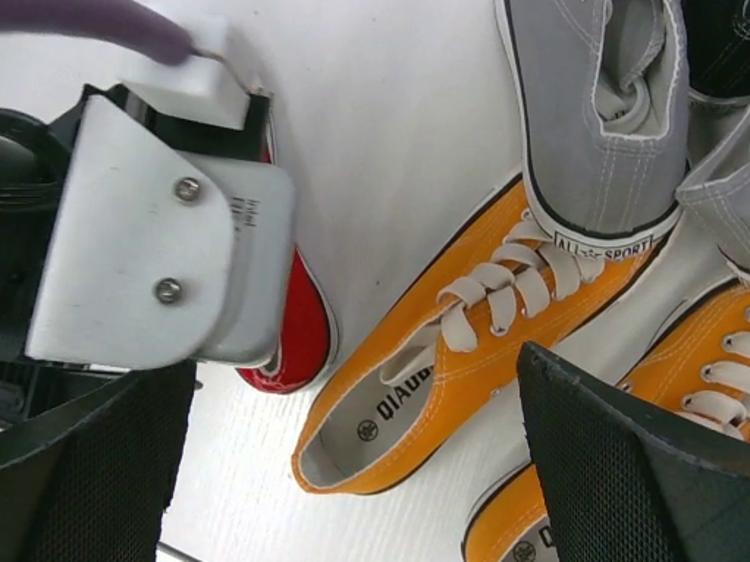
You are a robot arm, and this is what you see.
Q1. Imagine wiping the image blank with a sideways stroke beginning at the right border. Does the grey shoe seen at [589, 15] vanish ahead of the centre point?
1) no 2) yes
A1. 2) yes

Q2. Suppose the frame gets spun around a half turn. Would the red shoe seen at [308, 344] then be to the right or left of the grey shoe seen at [589, 15]?
1) left 2) right
A2. 2) right

Q3. Treated as a south-up map, would the red shoe seen at [308, 344] lie to the north of the grey shoe seen at [589, 15]?
1) no 2) yes
A3. 2) yes

